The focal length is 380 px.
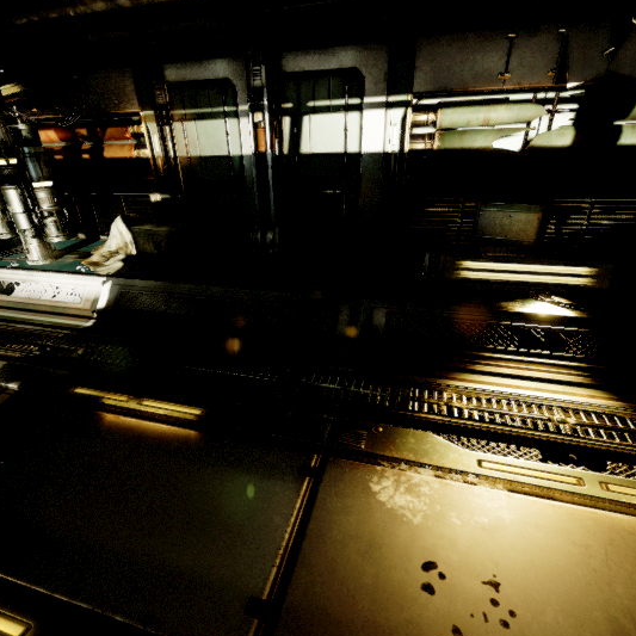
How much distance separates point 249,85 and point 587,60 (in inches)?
157

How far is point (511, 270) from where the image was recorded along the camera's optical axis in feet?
15.0

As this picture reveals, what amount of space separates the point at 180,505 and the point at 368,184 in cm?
476

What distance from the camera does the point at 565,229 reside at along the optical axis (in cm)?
529

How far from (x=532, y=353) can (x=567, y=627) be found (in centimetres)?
251

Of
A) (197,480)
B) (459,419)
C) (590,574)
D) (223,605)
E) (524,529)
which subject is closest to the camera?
(223,605)

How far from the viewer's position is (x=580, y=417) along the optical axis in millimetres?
3228

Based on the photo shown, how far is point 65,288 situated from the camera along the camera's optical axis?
5.36 metres

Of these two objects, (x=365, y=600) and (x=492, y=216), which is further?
(x=492, y=216)

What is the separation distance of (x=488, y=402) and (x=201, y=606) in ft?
8.87

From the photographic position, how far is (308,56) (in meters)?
5.15

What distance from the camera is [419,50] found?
4.85 m

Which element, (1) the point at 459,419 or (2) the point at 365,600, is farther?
(1) the point at 459,419

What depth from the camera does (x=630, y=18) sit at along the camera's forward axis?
428cm

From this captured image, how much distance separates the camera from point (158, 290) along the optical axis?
5005mm

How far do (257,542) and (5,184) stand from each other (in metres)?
6.11

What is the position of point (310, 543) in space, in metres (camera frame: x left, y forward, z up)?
(0.05, 2.21, -1.35)

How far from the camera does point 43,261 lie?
5.86m

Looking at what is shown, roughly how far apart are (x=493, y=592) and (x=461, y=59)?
5357 mm

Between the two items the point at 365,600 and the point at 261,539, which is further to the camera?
the point at 261,539

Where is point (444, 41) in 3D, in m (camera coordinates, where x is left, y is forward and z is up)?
(-1.47, 4.76, 3.24)

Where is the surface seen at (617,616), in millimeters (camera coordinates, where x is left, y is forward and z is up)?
(-1477, 1882, -1481)

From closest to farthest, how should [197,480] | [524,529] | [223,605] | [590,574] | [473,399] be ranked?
[223,605]
[590,574]
[524,529]
[197,480]
[473,399]
